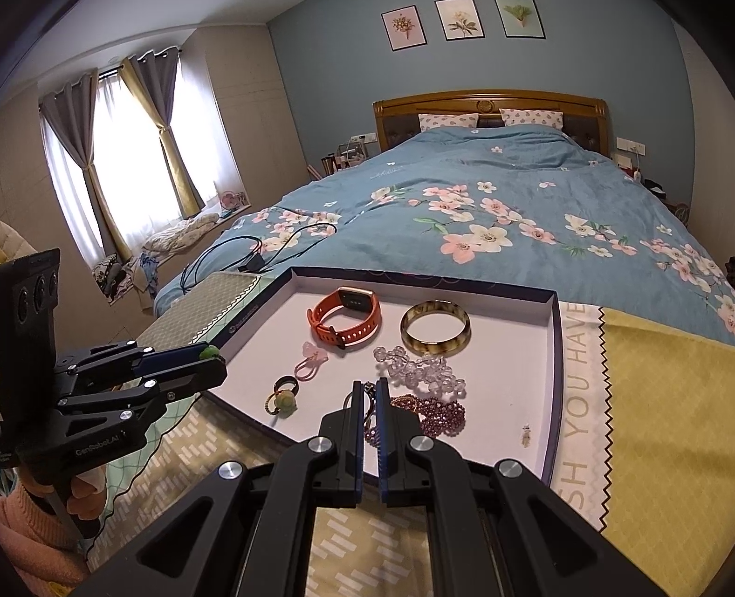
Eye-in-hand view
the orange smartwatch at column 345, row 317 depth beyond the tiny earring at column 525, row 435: 14.2 centimetres
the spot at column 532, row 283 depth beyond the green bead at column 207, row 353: 21.8 centimetres
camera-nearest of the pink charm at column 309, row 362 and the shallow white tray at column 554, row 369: the shallow white tray
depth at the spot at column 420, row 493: 6.1 centimetres
